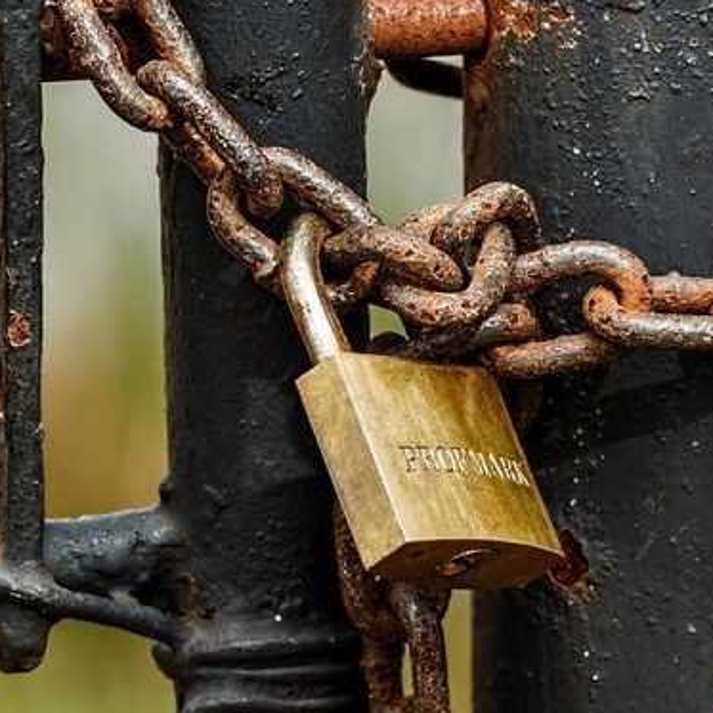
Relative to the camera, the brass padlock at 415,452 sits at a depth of fifty-eight centimetres.
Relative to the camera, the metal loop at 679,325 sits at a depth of fifty-seven centimetres.
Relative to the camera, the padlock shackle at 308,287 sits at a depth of fifty-eight centimetres.
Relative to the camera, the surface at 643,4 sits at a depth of sixty centimetres.
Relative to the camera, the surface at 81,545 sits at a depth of sixty-one centimetres.
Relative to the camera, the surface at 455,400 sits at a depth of fifty-nine centimetres.
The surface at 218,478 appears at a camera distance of sixty-two centimetres.
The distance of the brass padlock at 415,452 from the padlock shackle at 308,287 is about three centimetres.
